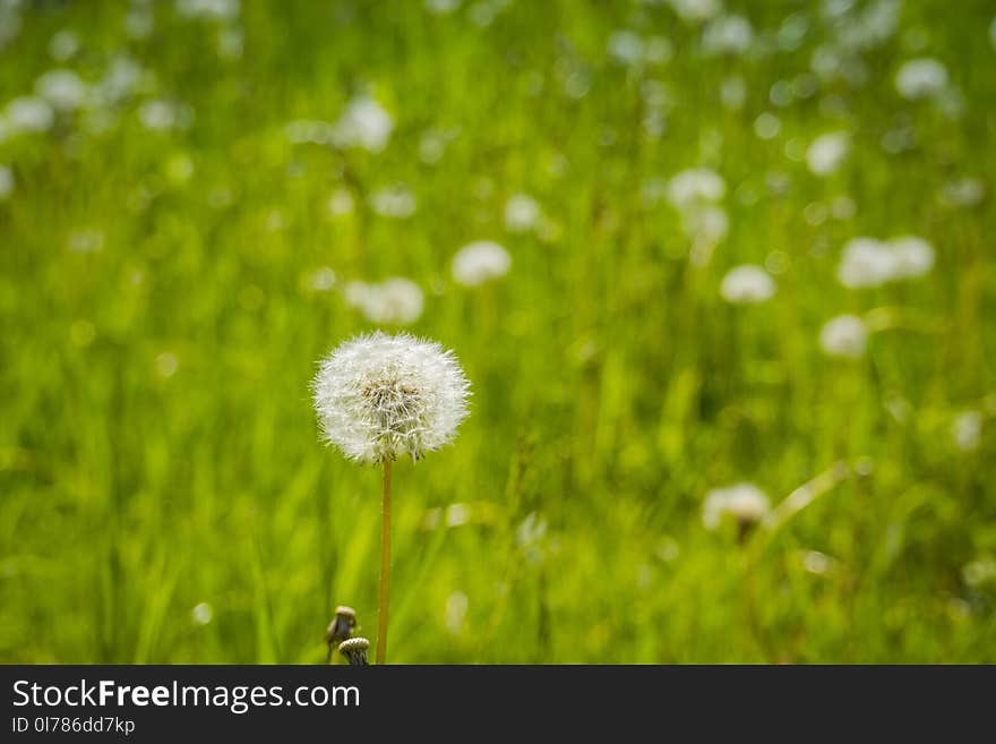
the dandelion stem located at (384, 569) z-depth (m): 0.385
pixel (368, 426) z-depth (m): 0.411
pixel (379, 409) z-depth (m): 0.414
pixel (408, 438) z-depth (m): 0.410
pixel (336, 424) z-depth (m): 0.419
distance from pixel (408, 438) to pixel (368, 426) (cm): 1.2
